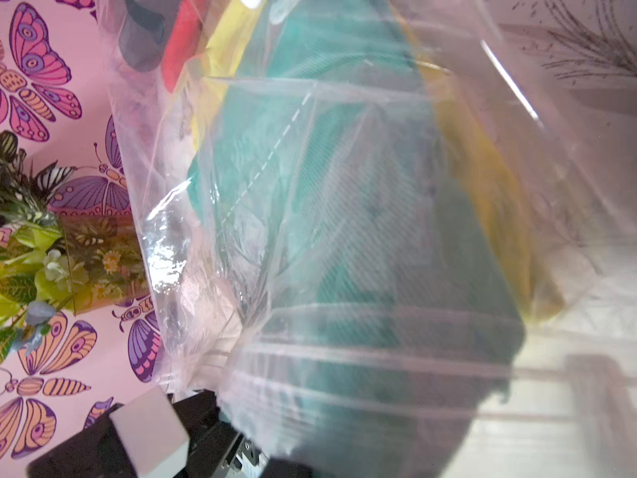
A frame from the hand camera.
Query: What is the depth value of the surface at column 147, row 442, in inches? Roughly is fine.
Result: The camera sees the surface at column 147, row 442 at a depth of 5 inches.
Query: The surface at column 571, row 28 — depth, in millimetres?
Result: The surface at column 571, row 28 lies at roughly 120 millimetres from the camera.
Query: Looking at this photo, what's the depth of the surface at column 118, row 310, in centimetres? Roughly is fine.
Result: The distance between the lens and the surface at column 118, row 310 is 62 centimetres.
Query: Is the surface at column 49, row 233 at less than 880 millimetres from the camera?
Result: Yes.
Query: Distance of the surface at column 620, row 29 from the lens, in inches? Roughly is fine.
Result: Seen from the camera, the surface at column 620, row 29 lies at a depth of 4 inches.
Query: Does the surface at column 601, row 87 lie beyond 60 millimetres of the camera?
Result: Yes.
